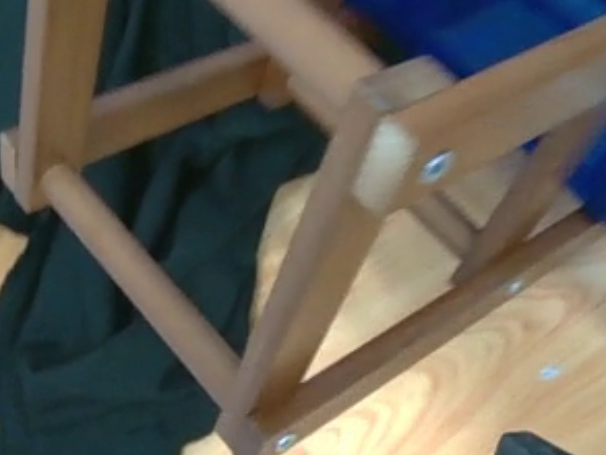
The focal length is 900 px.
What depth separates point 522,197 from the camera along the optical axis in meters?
0.275

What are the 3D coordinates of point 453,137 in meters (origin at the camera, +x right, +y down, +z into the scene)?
(0.027, -0.016, 0.169)

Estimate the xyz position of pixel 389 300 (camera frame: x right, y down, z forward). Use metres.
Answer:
(0.038, 0.033, 0.401)

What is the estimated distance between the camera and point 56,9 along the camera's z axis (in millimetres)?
235

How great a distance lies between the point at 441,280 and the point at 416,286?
11 millimetres

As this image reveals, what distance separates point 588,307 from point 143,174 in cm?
19.7

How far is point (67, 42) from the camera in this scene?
0.803 feet

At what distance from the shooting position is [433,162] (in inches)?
6.61

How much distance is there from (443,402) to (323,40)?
24.1 cm

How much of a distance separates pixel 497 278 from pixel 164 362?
0.528ft

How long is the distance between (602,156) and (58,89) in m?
0.174

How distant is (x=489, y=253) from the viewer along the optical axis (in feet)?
0.951

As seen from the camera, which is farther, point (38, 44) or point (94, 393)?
point (94, 393)

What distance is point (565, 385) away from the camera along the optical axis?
1.212 feet

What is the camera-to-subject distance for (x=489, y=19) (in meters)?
0.323

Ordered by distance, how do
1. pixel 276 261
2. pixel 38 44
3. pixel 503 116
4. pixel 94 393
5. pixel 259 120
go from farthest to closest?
pixel 276 261, pixel 94 393, pixel 259 120, pixel 38 44, pixel 503 116

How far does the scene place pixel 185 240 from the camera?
15.60 inches

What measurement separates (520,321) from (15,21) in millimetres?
257

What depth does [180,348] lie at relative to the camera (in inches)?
9.79

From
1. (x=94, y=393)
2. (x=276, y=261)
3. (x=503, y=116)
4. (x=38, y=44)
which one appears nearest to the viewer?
(x=503, y=116)

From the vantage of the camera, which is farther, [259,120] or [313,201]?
[259,120]

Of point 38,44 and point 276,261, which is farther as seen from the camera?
point 276,261

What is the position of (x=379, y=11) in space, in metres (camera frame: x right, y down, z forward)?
(0.028, -0.079, 0.345)
